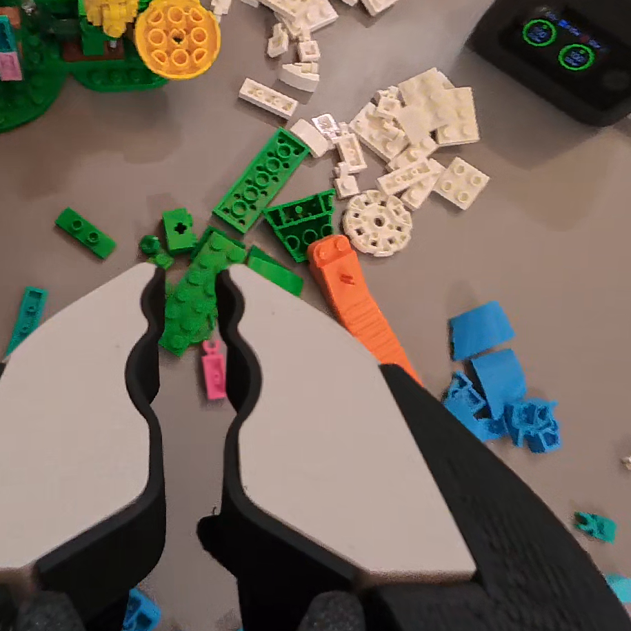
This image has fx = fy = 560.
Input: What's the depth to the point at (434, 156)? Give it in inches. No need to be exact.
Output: 10 inches
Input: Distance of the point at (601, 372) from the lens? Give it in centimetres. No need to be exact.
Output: 26 centimetres
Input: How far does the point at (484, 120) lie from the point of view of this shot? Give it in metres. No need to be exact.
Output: 0.27 metres
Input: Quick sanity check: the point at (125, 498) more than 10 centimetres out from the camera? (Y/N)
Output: N
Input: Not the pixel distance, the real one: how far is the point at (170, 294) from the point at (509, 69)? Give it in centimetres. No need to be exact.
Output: 19 centimetres
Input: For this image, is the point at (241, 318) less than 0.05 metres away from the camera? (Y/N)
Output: N
